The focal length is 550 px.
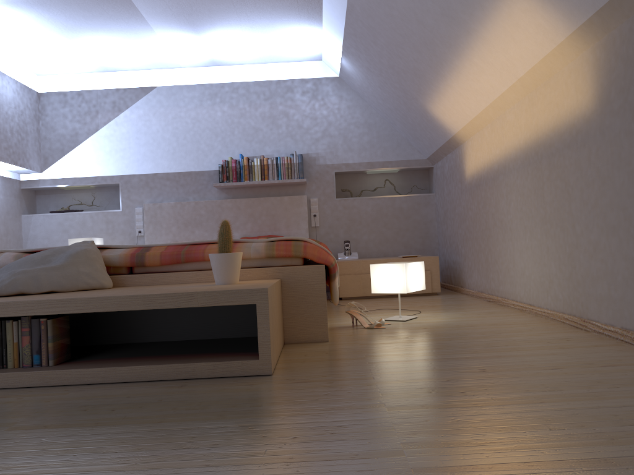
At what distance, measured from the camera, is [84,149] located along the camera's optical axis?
5638 mm

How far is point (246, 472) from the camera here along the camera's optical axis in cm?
107

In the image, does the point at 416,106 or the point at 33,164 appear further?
the point at 33,164

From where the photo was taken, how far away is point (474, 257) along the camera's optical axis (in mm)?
4297

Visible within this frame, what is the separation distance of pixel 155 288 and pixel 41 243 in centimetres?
396

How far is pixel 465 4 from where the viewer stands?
2825mm

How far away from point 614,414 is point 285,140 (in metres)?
4.66

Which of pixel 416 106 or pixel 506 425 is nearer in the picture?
pixel 506 425

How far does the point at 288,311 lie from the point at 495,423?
4.57 ft

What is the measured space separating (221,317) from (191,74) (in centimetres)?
387

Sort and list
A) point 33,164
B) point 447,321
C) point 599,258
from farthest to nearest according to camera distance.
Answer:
point 33,164 > point 447,321 > point 599,258

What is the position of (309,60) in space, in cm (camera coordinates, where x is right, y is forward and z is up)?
(-8, 563, 181)

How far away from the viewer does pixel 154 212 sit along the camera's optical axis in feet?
18.1

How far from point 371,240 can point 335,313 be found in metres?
2.00

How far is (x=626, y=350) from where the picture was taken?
202 cm

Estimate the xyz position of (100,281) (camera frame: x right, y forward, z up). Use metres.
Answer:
(-0.96, 2.43, -0.20)

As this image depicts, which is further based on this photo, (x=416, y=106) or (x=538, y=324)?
(x=416, y=106)

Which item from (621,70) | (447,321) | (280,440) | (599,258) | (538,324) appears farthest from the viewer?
(447,321)

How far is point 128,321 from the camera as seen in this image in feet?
8.10

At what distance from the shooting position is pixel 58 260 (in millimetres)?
2435

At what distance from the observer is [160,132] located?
18.5ft

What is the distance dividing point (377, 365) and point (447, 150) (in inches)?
130

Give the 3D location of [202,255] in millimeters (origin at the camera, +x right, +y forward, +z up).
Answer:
(-556, 2656, -88)
